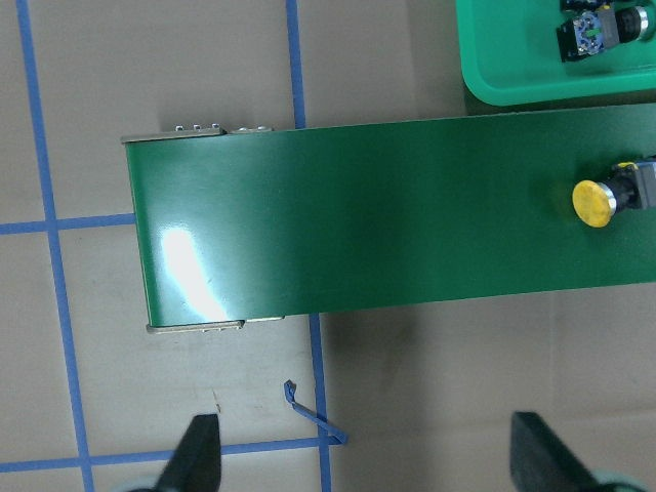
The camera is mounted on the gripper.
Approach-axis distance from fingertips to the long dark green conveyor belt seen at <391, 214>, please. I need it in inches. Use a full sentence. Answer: Projected onto the approach axis, the distance from the fingertips to the long dark green conveyor belt seen at <391, 214> comes to 9.0 inches.
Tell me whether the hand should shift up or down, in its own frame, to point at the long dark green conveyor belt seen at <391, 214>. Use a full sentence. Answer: In the gripper's frame, the vertical direction toward the long dark green conveyor belt seen at <391, 214> is up.
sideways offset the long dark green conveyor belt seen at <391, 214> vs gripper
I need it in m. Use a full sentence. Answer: Measured sideways from the fingers, the position of the long dark green conveyor belt seen at <391, 214> is 0.036 metres to the right.
